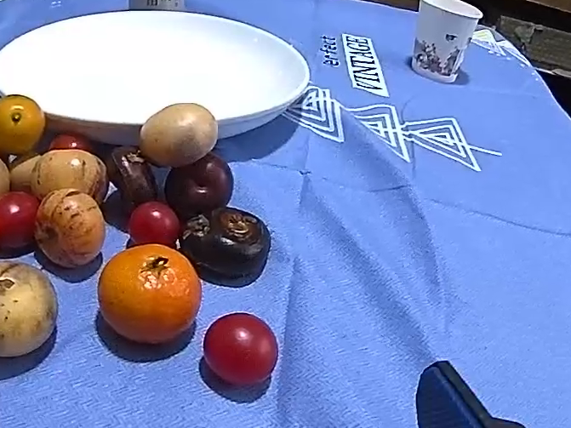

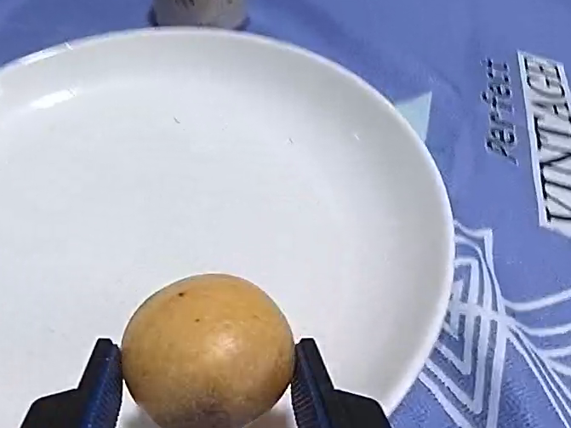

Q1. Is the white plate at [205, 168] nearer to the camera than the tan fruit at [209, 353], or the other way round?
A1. the tan fruit

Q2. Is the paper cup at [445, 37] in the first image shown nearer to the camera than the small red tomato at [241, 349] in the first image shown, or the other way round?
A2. the small red tomato

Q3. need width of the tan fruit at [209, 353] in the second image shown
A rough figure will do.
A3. approximately 4 cm

